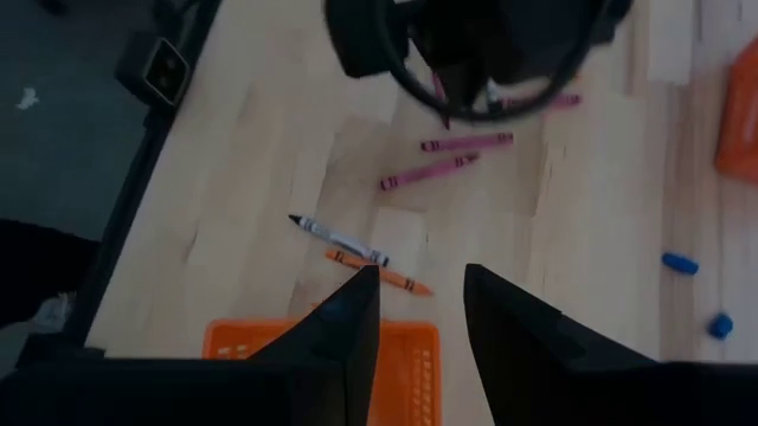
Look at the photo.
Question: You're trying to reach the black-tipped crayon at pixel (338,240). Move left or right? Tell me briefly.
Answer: The black-tipped crayon at pixel (338,240) is positioned to the gripper's left.

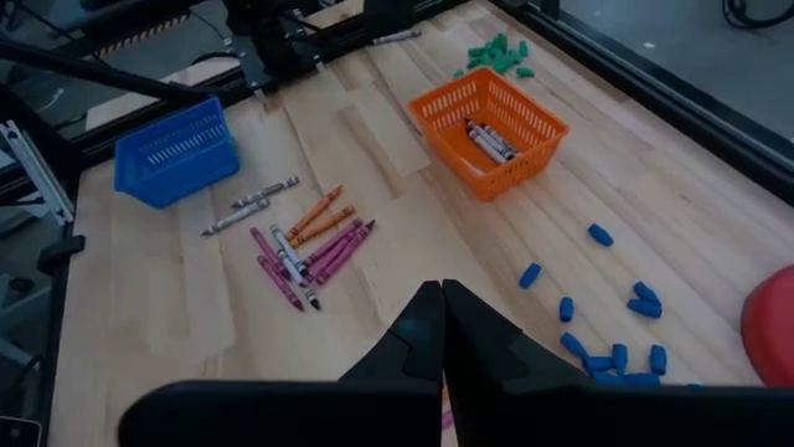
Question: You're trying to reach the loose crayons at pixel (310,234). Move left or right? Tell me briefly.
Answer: The loose crayons at pixel (310,234) is positioned to the gripper's left.

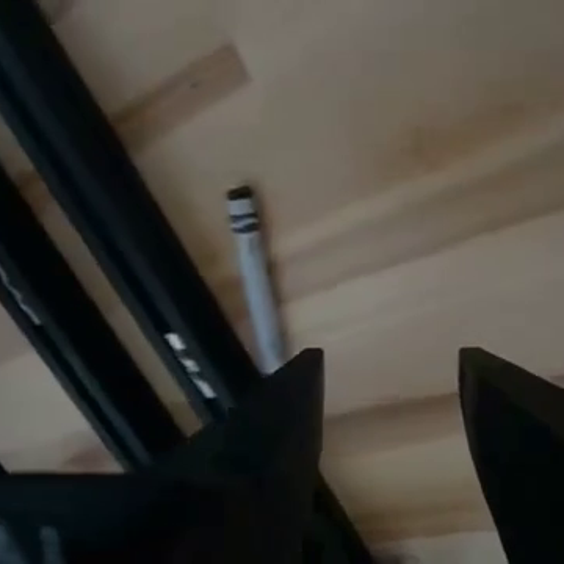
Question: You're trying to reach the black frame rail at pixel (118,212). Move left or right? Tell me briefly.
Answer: The black frame rail at pixel (118,212) is positioned to the gripper's left.

